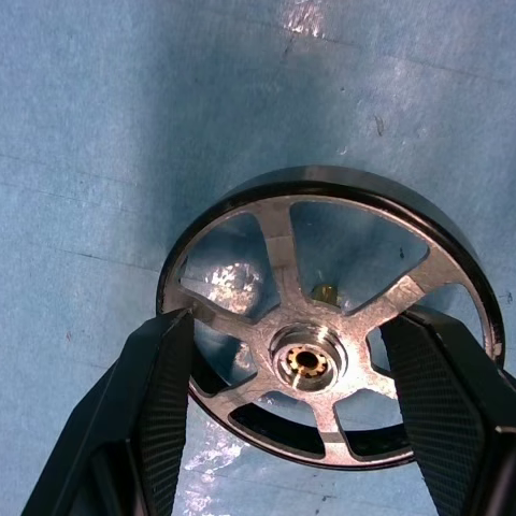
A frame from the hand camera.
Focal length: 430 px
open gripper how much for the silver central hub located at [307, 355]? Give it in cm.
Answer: 1.8 centimeters
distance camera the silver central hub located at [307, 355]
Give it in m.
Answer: 0.106 meters
